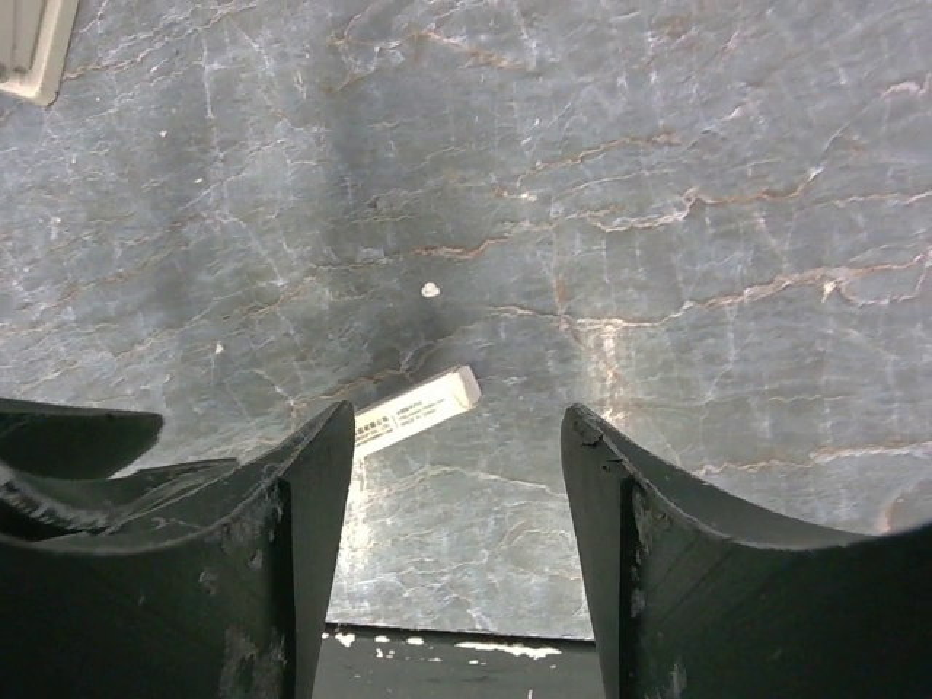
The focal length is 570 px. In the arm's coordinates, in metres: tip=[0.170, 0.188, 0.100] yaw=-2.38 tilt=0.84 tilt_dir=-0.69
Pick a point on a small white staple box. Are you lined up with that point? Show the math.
Small white staple box: at (447, 393)
Where the gripper would land if lowered straight down: (486, 381)
Gap right in the image ≈ -0.011 m
Gap up in the image ≈ -0.002 m
Image right, in the arm's axes = (cos(yaw), sin(yaw)) = (cos(-2.38), sin(-2.38)) = (-0.724, -0.690)
Image up, in the arm's axes = (-sin(yaw), cos(yaw)) = (0.690, -0.724)
Move = gap right * image right + gap up * image up = -0.011 * (-0.724, -0.690) + (-0.002) * (0.690, -0.724) = (0.007, 0.009) m
Target = tip + move = (0.170, 0.188) + (0.007, 0.009) = (0.177, 0.197) m
Length of the move = sqrt(0.007^2 + 0.009^2) = 0.011 m
Lined up (within 0.02 m)? 0.011 < 0.02, so yes
